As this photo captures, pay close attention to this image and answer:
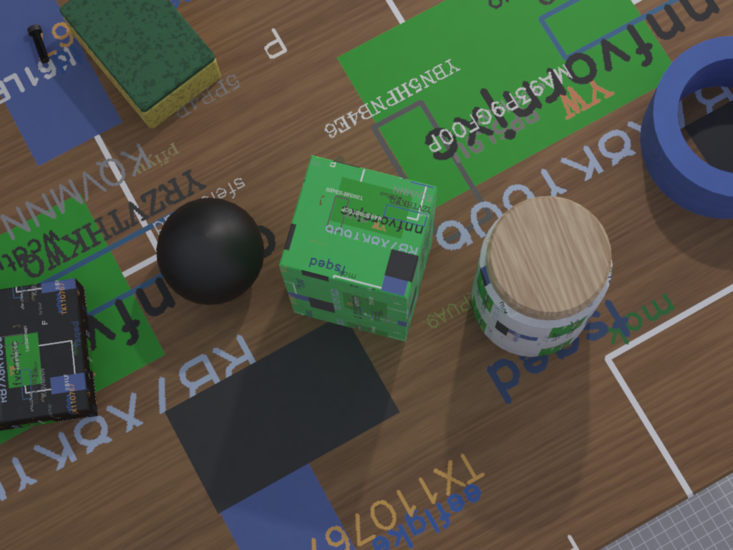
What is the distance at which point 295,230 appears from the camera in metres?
0.782

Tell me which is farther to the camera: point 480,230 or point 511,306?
point 480,230

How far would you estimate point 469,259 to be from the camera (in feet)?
2.967

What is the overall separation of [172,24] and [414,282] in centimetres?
24.8

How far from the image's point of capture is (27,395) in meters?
0.860

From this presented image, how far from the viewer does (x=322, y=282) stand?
2.591 feet

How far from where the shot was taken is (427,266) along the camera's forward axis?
90.4 centimetres

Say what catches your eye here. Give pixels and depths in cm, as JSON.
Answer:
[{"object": "box", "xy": [358, 247], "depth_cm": 77.9}, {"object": "jar", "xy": [540, 276], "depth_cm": 78.3}]

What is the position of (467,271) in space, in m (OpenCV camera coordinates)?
(0.065, -0.002, 0.902)

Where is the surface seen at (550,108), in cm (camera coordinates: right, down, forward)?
(12.1, -11.0, 92.8)

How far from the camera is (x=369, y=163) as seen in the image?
921mm

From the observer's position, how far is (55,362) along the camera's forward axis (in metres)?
0.865

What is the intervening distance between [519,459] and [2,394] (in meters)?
0.320

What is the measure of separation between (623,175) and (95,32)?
354 mm

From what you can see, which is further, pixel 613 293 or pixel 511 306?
pixel 613 293

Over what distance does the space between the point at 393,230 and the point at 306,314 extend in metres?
0.134

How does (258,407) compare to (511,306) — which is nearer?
(511,306)

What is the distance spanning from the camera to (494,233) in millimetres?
789
